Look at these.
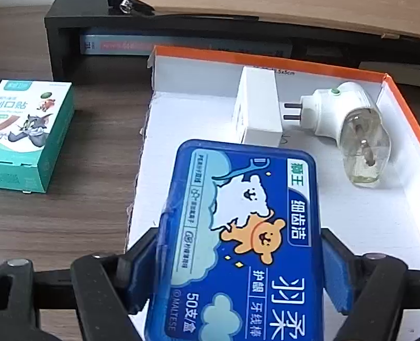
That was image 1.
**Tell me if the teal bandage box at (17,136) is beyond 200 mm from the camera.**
yes

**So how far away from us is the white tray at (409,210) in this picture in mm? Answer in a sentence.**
It's about 296 mm away.

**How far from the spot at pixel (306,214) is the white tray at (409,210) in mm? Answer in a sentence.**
It's about 205 mm.

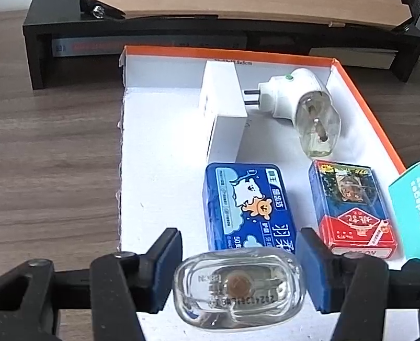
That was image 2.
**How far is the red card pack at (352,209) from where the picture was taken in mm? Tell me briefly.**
300 mm, roughly.

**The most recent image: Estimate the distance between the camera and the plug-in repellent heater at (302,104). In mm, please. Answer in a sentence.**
I'd say 351 mm.

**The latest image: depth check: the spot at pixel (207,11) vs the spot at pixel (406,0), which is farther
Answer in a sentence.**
The spot at pixel (406,0) lies farther out.

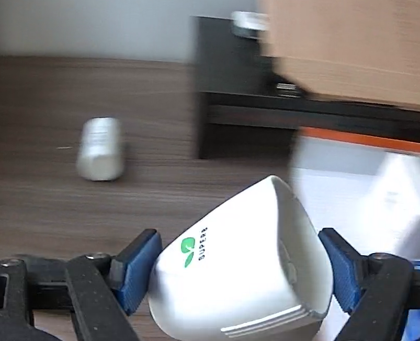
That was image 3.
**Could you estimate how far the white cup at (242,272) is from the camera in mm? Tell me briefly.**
Roughly 103 mm.

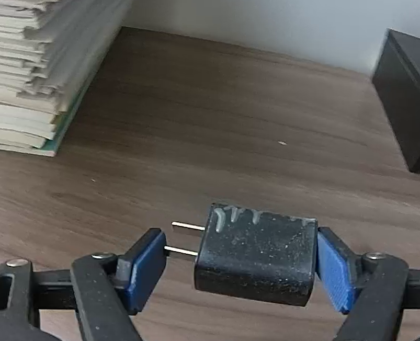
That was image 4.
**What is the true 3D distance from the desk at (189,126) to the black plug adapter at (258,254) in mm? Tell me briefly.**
233 mm

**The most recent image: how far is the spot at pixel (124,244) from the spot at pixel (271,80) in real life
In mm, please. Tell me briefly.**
Looks like 280 mm.

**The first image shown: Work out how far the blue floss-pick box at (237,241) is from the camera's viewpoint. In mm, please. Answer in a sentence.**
The camera is 132 mm from the blue floss-pick box at (237,241).

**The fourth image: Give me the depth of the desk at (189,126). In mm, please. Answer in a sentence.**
That's 357 mm.

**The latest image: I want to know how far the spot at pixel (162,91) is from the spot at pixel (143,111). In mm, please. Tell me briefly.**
About 44 mm.

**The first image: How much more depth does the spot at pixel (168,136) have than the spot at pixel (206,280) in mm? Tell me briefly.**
By about 205 mm.

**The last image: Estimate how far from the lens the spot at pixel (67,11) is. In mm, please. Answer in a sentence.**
I'd say 258 mm.

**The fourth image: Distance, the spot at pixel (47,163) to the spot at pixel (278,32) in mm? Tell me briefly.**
Around 353 mm.

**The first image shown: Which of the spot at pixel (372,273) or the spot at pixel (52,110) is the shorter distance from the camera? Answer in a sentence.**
I'd say the spot at pixel (372,273).

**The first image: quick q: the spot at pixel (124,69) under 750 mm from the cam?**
yes

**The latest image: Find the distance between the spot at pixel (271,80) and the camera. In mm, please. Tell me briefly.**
About 446 mm.

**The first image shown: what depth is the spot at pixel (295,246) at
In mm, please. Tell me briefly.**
Roughly 132 mm from the viewpoint.

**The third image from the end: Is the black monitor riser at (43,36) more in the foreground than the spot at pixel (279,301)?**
no

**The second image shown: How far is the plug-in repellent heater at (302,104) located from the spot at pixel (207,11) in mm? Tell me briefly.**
Close to 127 mm.

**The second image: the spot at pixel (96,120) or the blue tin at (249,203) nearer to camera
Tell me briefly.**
Closer: the blue tin at (249,203)

